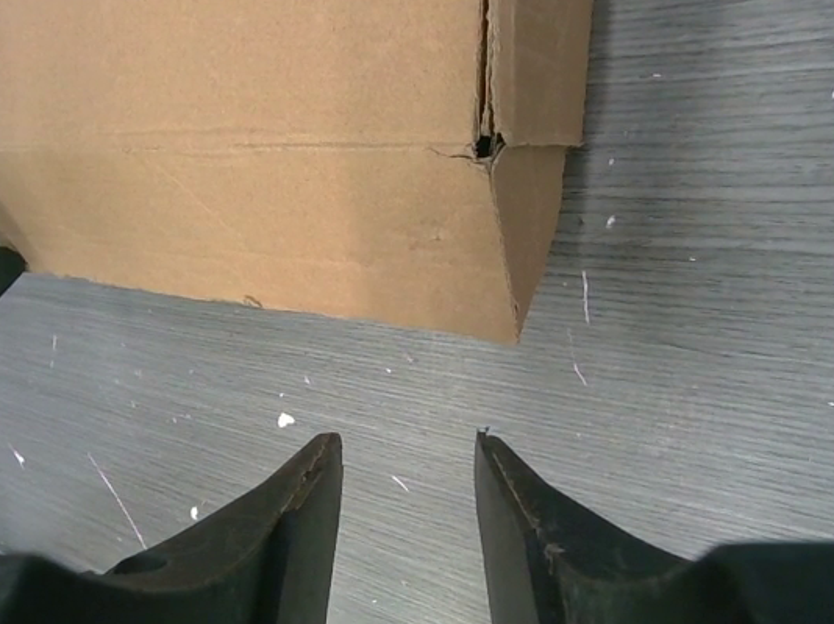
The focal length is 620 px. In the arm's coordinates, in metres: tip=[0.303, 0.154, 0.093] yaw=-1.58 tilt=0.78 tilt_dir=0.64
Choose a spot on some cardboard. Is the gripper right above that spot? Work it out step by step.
Cardboard: pixel (335, 152)
Going straight down, the gripper lands at: (522, 366)
Error right in the picture ≈ -0.023 m
Error up in the picture ≈ 0.068 m
Picture right, in the arm's axes = (cos(yaw), sin(yaw)) = (cos(-1.58), sin(-1.58)) = (-0.009, -1.000)
Picture up, in the arm's axes = (-sin(yaw), cos(yaw)) = (1.000, -0.009)
Move = error right × picture right + error up × picture up = -0.023 × (-0.009, -1.000) + 0.068 × (1.000, -0.009) = (0.068, 0.022) m
Target = tip + move = (0.303, 0.154) + (0.068, 0.022) = (0.371, 0.176) m
Distance to move = √(0.068² + 0.022²) = 0.071 m
Lined up (within 0.02 m)? 0.071 ≥ 0.02, so no
